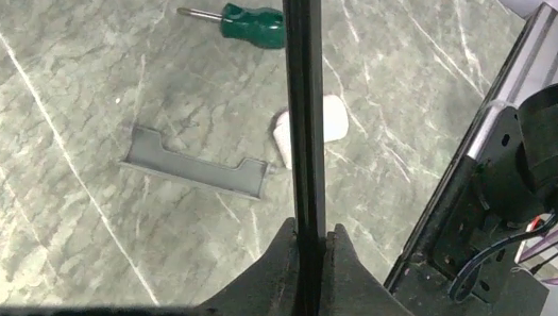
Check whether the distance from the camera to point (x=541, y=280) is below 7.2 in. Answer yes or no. no
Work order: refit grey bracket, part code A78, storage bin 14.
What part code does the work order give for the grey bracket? Part code A78
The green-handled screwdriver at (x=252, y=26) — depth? The camera is 15.7 in from the green-handled screwdriver at (x=252, y=26).
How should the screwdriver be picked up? Grip it by its handle and keep the metal tip pointed away from people.
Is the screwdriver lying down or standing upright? Lying down
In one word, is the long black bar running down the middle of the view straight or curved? Straight
